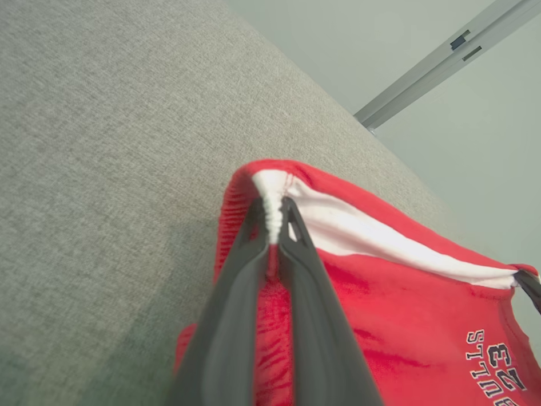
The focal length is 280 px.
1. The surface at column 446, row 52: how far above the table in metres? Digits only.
0.058
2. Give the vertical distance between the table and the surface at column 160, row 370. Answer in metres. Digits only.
0.000
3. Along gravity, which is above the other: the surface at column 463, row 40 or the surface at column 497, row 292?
surface at column 463, row 40
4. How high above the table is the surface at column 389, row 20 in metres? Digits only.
0.026
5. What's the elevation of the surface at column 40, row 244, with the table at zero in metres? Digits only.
0.000
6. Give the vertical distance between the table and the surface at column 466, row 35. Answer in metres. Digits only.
0.098
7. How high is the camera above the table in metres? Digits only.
0.120
